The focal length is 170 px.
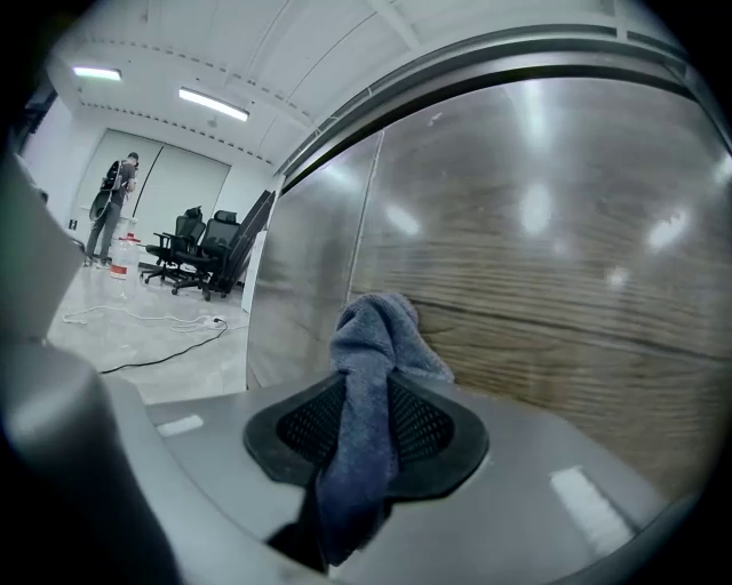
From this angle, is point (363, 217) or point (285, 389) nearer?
point (285, 389)

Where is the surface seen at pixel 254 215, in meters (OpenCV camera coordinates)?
(-1.696, -1.105, 2.086)

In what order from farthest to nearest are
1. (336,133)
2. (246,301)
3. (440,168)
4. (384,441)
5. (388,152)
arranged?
(246,301) → (336,133) → (388,152) → (440,168) → (384,441)

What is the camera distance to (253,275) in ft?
4.70

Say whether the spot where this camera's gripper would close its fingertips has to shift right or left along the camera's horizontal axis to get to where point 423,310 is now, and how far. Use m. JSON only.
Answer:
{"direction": "right", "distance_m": 0.039}

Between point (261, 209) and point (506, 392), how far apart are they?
2.90m

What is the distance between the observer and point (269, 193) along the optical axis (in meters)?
2.18

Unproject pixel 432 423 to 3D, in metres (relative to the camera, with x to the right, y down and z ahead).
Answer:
(0.027, 0.058, 0.063)

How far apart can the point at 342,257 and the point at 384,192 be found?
0.243 feet

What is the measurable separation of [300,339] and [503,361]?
206 mm

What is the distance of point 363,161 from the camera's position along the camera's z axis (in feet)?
0.58

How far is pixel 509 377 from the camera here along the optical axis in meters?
0.07

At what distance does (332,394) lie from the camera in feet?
0.27

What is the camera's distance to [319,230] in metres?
0.21

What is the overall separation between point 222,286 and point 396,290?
2.70m

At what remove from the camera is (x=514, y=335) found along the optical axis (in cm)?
6.9

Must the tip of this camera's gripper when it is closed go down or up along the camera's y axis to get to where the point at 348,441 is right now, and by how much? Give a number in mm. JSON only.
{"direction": "down", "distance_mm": 36}

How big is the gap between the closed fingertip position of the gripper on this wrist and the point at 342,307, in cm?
6.6

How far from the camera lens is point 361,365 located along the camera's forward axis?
0.10m

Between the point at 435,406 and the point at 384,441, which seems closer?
the point at 435,406

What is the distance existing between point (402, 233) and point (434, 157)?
71 mm

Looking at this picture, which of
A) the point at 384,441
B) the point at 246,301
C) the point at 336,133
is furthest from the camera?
the point at 246,301

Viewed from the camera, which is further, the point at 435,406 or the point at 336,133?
the point at 336,133

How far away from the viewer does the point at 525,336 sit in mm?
65

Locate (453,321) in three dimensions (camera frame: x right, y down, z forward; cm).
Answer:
(4.6, 1.7, 9.1)

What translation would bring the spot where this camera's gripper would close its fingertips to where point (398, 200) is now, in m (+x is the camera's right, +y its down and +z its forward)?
(0.029, -0.128, 0.025)

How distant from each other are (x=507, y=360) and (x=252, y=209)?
9.664ft
